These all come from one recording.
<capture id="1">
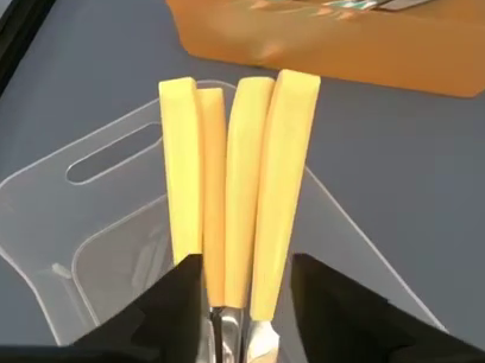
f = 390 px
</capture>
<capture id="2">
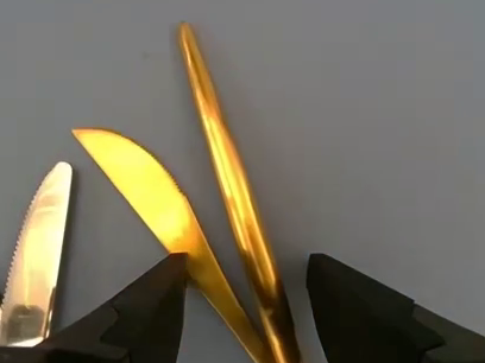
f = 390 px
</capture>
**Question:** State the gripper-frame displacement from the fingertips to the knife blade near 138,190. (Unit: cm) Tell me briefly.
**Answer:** Estimate: 3.1 cm to the left, 2.1 cm up and 0.8 cm forward.

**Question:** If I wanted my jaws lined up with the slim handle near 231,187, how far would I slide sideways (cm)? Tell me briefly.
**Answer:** 0.4 cm to the left.

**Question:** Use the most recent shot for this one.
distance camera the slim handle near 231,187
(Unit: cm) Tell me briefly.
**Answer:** About 10.7 cm from the camera.

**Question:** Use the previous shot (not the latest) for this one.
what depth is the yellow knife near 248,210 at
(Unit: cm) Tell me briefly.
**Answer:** Around 17.4 cm.

